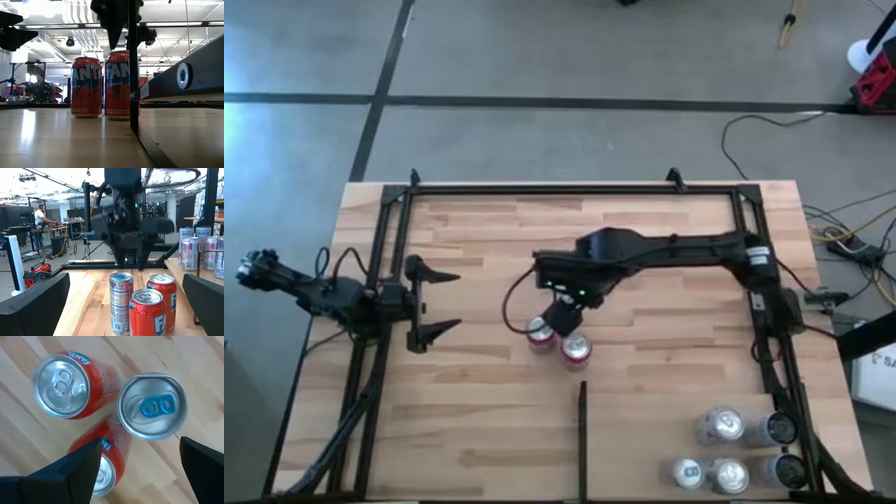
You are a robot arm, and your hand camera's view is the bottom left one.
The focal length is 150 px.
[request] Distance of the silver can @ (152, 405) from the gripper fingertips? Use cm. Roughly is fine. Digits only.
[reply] 3
